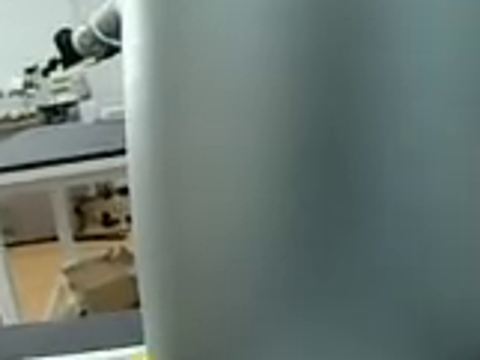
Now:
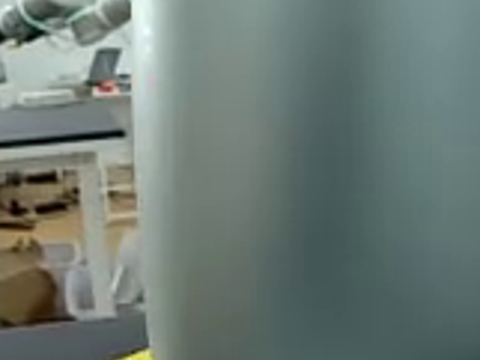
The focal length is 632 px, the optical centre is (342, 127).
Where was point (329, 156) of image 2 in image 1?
moved
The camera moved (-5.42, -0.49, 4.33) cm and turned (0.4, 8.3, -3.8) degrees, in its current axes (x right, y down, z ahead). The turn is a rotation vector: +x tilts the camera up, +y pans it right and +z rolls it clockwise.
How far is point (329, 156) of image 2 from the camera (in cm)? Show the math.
Match in image 1: it moved, so can't triangulate
Estimated depth: about 6.6 cm
